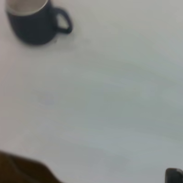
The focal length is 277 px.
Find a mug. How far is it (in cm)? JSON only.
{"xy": [34, 20], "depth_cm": 51.9}
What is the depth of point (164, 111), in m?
0.534
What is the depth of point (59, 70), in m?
0.564
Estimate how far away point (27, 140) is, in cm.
50.2
